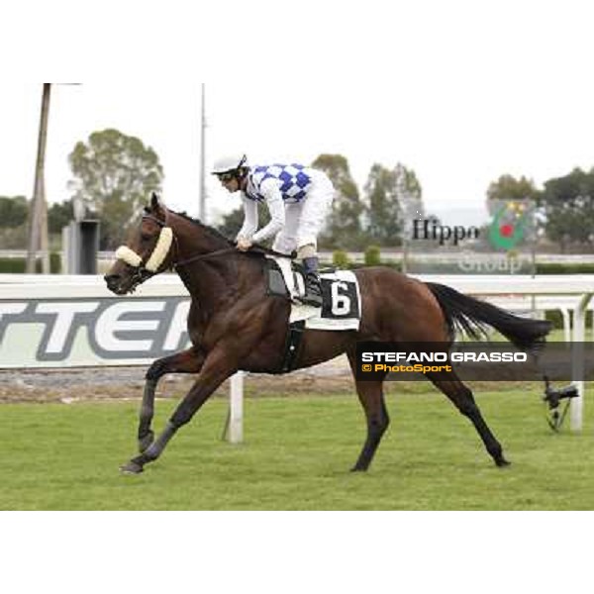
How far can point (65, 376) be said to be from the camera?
36.3 ft

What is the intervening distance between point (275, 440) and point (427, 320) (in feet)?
5.52

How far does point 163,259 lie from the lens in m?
7.35

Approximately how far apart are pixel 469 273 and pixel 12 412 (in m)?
21.7

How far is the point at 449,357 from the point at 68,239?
1473 centimetres

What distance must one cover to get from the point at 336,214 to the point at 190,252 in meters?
52.8

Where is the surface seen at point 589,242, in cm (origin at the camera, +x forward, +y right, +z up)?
(6406, 1432, 269)

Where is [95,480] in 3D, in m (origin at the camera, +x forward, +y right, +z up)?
(7.12, -1.10, -1.00)

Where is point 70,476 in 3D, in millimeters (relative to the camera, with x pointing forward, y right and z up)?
(7285, -1259, -1000)

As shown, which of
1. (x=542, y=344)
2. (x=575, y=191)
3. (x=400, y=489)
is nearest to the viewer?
(x=400, y=489)

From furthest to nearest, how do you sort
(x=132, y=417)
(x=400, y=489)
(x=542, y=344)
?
(x=132, y=417)
(x=542, y=344)
(x=400, y=489)

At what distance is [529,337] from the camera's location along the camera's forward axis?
27.2ft

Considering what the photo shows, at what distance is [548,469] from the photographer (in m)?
7.63

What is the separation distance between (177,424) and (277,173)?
1.56m

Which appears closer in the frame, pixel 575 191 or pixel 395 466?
pixel 395 466

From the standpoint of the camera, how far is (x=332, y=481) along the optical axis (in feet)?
23.7

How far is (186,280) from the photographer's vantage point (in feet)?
24.8

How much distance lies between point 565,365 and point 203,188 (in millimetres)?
21969

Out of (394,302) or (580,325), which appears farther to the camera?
(580,325)

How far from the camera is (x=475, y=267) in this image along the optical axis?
1271 inches

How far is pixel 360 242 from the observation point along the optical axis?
5762 centimetres

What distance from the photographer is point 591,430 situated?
9625 mm

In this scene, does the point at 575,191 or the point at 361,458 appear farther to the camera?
the point at 575,191
